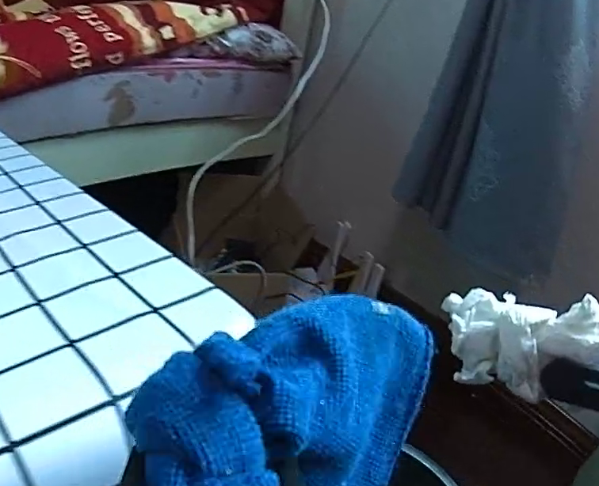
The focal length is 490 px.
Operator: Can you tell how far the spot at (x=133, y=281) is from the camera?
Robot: 246 mm
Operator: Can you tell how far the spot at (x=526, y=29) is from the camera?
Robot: 623 mm
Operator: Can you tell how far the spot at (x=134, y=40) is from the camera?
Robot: 726 mm
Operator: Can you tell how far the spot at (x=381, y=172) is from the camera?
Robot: 1027 mm
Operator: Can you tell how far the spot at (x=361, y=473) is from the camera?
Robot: 121 mm
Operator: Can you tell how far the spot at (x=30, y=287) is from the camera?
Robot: 224 mm
